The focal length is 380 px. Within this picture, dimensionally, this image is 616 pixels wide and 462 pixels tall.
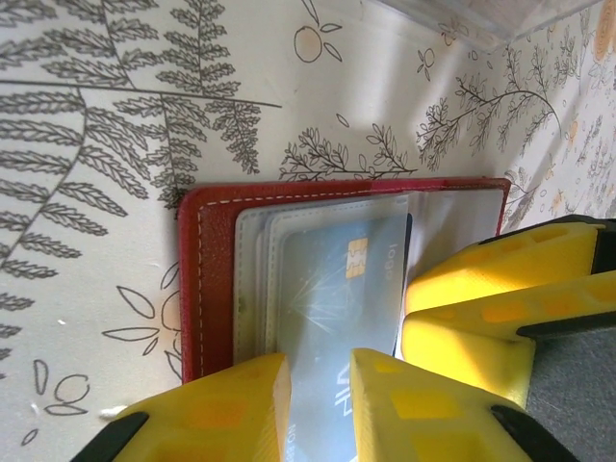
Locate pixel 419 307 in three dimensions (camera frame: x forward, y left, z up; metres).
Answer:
(0.135, -0.039, -0.027)

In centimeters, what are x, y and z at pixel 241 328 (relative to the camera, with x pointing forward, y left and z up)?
(8.8, 1.7, -2.3)

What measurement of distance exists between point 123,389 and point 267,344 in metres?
0.033

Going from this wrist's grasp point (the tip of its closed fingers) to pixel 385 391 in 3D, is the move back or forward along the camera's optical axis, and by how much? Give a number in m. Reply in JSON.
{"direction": "back", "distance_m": 0.025}

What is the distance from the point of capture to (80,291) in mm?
67

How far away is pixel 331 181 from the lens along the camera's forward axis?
10.3 cm

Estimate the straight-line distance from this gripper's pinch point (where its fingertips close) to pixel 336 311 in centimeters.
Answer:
2.0

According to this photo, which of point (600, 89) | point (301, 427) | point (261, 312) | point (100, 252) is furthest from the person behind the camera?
point (600, 89)

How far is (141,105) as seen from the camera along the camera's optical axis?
0.066 metres

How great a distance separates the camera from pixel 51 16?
0.055 m

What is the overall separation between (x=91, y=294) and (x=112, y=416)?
0.028 metres

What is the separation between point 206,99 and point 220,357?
57 millimetres

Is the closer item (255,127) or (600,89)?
(255,127)

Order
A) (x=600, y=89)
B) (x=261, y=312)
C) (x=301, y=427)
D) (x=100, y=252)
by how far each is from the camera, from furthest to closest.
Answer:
(x=600, y=89), (x=301, y=427), (x=261, y=312), (x=100, y=252)

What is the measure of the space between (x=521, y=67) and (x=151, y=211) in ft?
0.569

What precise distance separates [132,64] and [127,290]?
42mm

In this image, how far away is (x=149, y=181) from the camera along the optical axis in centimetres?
7.1

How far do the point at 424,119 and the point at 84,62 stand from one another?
102 mm

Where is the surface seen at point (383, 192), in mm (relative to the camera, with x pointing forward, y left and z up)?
(118, -23, 12)

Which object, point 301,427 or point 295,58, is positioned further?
point 301,427

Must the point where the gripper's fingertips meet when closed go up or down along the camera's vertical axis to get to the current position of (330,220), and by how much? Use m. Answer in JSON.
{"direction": "up", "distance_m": 0.037}

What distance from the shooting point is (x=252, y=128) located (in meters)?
0.083

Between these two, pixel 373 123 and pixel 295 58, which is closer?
pixel 295 58

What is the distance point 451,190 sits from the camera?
0.146 meters

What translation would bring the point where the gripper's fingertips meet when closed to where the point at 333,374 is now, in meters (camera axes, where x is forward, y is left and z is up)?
(0.022, -0.005, -0.010)

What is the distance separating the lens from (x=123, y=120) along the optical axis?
0.065m

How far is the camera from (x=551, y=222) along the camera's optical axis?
13.4 cm
